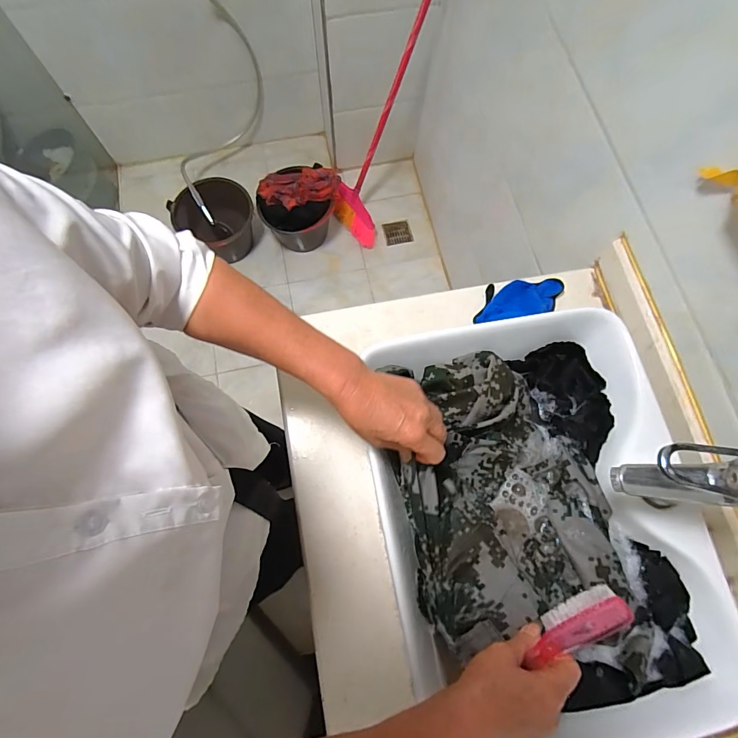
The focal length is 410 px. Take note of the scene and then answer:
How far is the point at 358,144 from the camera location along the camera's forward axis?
1574 mm

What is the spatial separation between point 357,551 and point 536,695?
0.275m

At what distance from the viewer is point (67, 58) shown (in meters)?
1.294

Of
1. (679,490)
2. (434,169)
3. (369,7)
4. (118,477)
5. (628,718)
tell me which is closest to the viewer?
(118,477)

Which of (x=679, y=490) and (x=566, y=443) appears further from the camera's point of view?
(x=566, y=443)

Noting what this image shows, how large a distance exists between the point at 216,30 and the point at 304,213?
612 mm

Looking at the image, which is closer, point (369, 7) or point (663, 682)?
point (663, 682)

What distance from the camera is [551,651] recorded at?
394mm

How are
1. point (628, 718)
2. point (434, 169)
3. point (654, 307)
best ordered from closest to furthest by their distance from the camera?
point (628, 718), point (654, 307), point (434, 169)

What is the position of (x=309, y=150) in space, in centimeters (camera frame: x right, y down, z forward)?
(-25.0, -91.5, 170.4)

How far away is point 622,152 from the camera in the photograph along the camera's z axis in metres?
0.642

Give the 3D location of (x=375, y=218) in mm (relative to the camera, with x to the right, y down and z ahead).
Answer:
(25, -607, 1637)

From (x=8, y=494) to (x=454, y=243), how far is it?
4.834 ft

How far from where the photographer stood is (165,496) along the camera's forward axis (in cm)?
24.1

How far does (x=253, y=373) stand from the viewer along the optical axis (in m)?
1.474

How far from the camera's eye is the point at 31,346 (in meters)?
0.211

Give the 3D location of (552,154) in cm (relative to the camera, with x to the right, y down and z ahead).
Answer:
(37.5, -43.8, 83.0)

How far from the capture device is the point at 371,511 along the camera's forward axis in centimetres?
58.3

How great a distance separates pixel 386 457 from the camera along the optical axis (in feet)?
1.652

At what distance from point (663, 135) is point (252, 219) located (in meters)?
1.238

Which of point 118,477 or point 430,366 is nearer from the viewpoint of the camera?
point 118,477

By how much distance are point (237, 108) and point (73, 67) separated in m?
0.508

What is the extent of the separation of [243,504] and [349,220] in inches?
53.16
